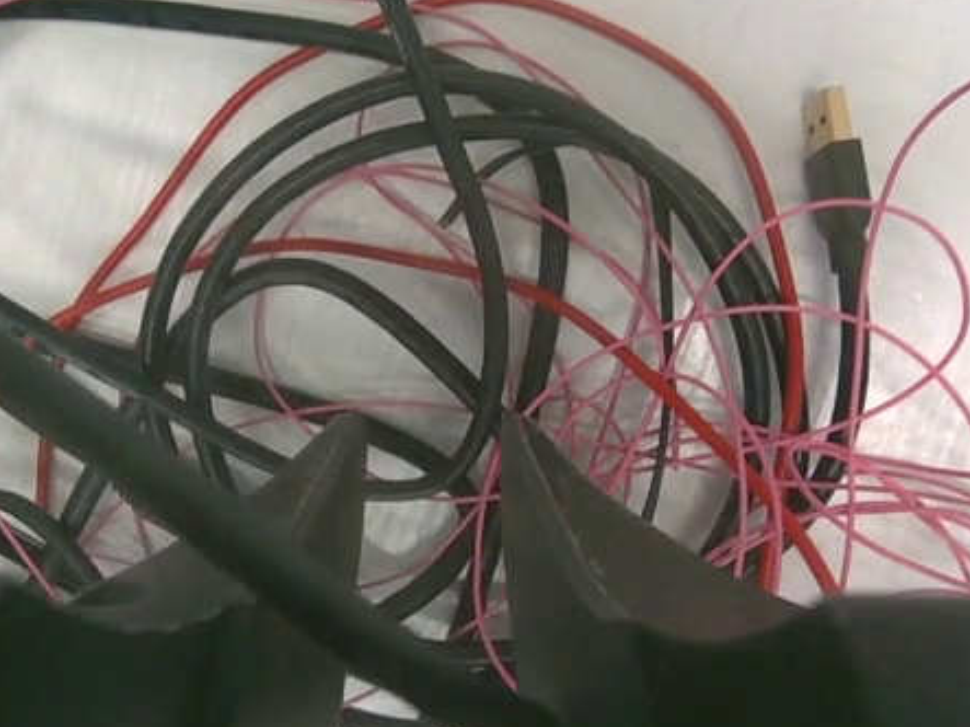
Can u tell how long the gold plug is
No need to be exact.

4 cm.

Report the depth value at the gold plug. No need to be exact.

19 cm.

